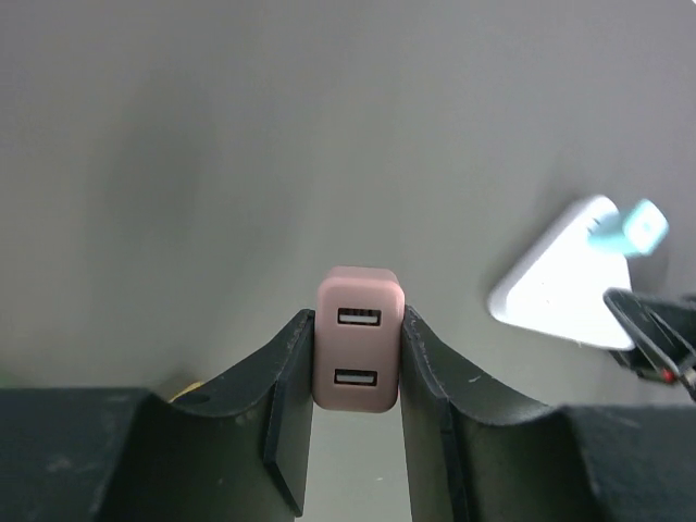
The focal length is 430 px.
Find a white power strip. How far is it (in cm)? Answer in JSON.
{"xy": [551, 293], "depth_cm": 35.3}
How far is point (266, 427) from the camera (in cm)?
6.9
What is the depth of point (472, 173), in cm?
35.4
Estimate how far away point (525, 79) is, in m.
0.37
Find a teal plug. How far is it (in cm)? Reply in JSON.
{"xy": [632, 233], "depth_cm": 32.8}
